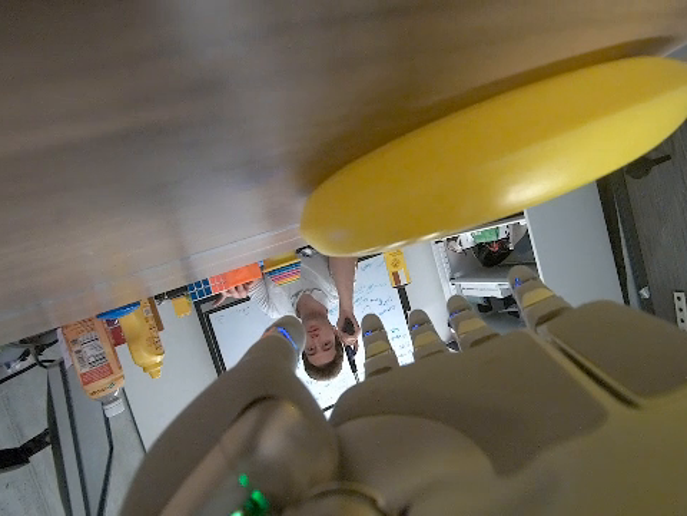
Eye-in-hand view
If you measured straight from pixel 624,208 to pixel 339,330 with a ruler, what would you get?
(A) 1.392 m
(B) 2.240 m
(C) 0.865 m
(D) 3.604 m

A

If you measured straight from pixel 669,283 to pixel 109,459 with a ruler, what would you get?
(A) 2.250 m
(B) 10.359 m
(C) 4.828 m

A

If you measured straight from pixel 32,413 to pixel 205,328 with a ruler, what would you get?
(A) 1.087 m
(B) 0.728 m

B

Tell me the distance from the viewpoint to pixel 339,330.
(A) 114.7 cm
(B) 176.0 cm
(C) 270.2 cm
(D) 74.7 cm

A

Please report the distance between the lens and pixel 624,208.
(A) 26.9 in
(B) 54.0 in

B

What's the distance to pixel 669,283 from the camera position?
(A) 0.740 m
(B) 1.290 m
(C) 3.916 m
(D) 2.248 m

B

